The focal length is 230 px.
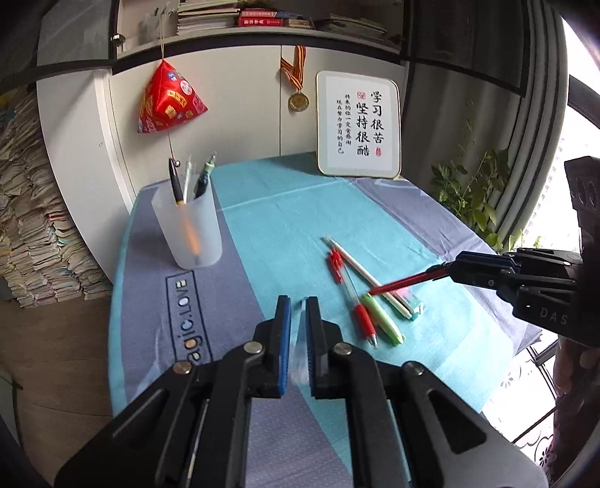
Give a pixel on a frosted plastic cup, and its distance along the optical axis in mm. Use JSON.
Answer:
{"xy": [187, 229], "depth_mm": 224}

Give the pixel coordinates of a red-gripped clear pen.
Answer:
[353,296]

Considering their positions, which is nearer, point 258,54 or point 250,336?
point 250,336

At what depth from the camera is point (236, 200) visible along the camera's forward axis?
37.9 cm

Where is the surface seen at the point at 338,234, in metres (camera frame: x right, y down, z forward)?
(0.052, -0.015, 0.323)

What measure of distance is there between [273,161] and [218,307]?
38.1 centimetres

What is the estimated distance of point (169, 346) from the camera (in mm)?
185

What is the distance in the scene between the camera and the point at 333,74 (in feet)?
1.272

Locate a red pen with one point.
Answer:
[404,280]

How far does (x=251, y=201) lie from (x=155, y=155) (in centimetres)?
45.3

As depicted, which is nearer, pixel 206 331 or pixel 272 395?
pixel 272 395

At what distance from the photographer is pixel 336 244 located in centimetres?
29.9

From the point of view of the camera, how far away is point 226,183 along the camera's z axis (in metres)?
0.426

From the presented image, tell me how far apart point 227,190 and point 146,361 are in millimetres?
320

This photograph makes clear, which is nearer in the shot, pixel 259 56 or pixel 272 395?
pixel 272 395

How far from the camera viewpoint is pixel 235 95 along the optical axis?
1.815 ft

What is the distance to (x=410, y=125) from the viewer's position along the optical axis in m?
0.844

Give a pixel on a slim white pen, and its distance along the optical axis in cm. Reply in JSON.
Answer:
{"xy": [369, 278], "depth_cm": 25.8}

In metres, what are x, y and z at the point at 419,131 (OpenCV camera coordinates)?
(0.509, -0.491, 0.814)

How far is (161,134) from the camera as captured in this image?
53.0 cm

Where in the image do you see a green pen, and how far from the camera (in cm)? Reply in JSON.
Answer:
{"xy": [383, 320], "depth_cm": 21.2}

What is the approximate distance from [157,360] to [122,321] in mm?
73
